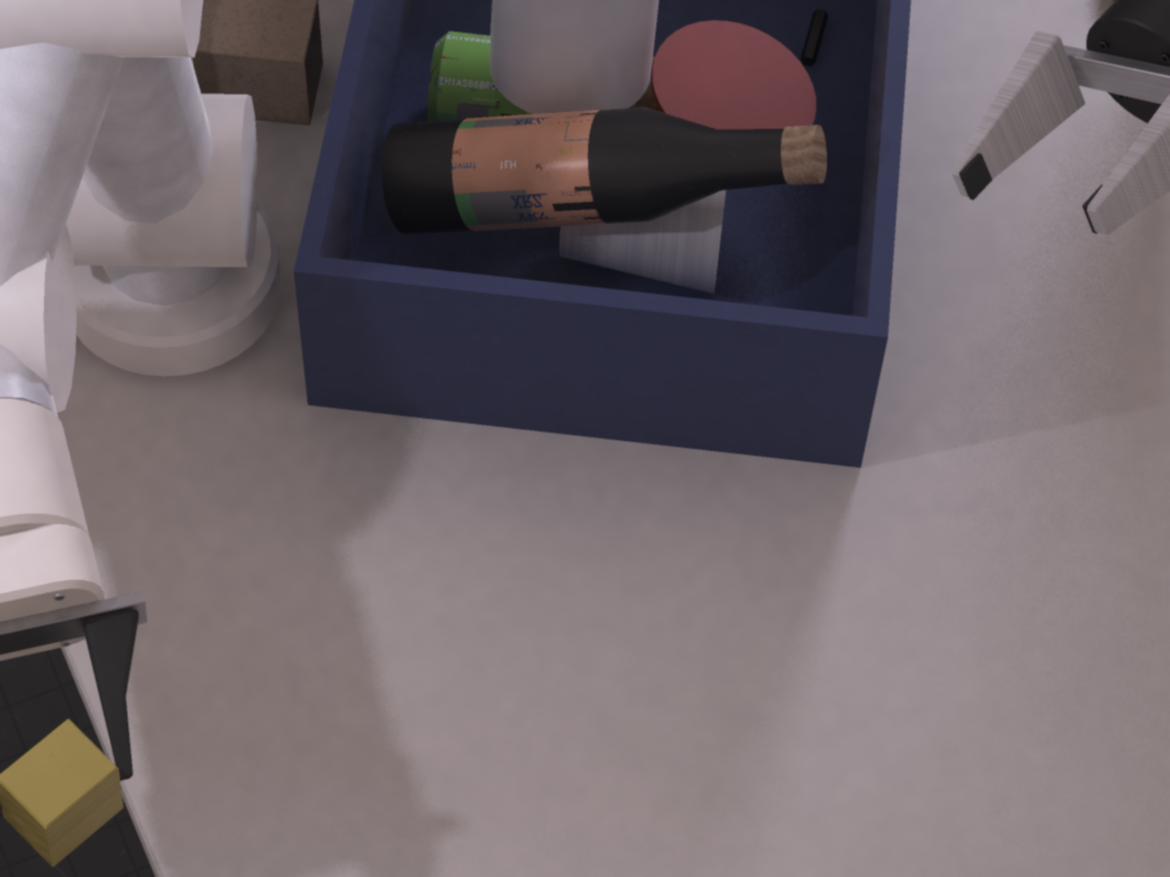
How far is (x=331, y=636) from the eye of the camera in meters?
1.372

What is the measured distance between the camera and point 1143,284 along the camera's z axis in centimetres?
151.1

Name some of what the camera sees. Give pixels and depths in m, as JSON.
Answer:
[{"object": "block", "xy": [60, 792], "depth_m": 1.103}, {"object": "bottle", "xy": [579, 168], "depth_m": 1.389}]

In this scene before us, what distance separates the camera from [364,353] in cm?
140.3

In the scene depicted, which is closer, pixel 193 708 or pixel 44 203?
pixel 44 203

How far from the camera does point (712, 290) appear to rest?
1.466 meters

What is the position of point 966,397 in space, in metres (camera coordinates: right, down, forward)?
(0.208, -0.023, 1.465)

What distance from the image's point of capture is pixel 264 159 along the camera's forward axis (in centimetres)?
154.4

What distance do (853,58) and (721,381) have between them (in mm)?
300

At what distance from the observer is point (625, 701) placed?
1356 millimetres

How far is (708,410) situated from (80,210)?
340 mm

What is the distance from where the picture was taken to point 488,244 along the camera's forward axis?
1510 millimetres

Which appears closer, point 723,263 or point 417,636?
point 417,636

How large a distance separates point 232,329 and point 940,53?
1.528 feet

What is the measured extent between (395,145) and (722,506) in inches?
10.18

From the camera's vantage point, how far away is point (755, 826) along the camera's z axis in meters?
1.320

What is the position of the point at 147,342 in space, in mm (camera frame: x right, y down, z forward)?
(-233, -51, 1431)

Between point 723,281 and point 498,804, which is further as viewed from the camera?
point 723,281
